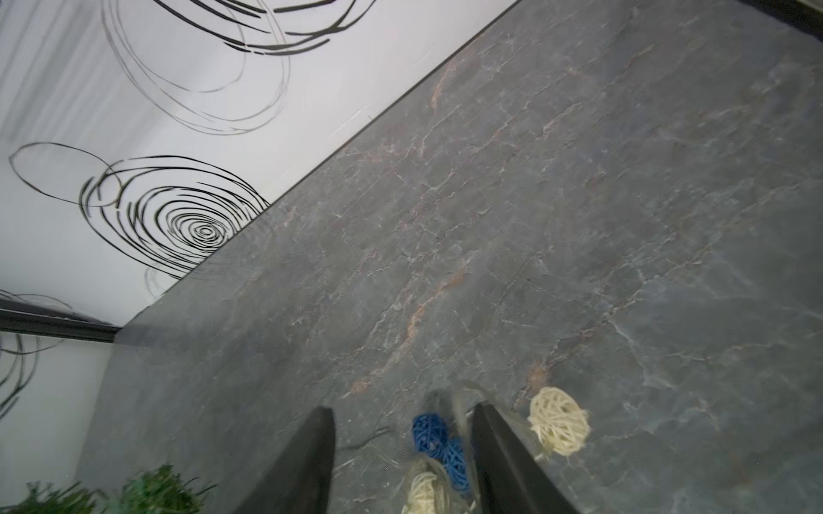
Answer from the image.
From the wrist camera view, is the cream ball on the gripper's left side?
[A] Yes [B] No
B
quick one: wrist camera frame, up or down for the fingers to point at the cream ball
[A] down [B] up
A
